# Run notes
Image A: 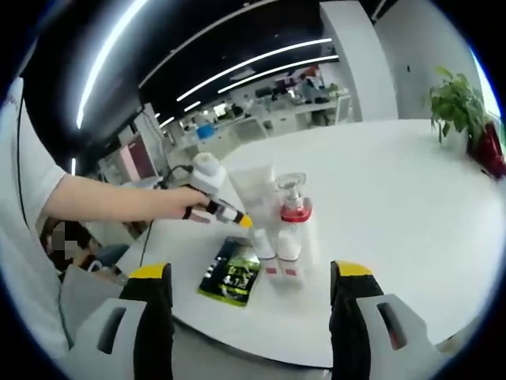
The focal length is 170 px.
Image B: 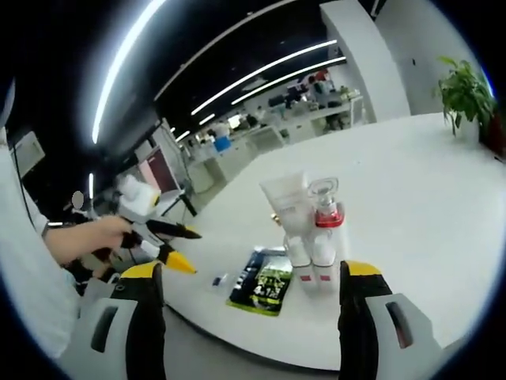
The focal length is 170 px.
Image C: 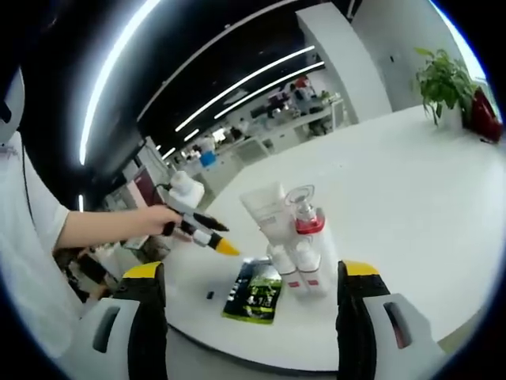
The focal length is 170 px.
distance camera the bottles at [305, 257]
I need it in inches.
7.1 inches
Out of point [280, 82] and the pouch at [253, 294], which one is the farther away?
point [280, 82]
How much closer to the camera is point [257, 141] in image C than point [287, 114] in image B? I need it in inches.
75.9 inches
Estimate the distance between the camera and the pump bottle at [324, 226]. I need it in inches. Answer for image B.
7.3 inches
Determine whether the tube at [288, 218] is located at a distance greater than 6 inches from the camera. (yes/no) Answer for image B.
yes
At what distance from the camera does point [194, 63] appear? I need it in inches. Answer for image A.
119.4 inches
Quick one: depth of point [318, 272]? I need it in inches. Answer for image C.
7.3 inches
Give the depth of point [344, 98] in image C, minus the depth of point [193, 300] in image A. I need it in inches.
75.6 inches
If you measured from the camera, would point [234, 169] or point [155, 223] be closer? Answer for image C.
point [155, 223]
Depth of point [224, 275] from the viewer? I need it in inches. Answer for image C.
14.9 inches
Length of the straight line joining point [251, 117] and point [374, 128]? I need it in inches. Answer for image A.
60.6 inches
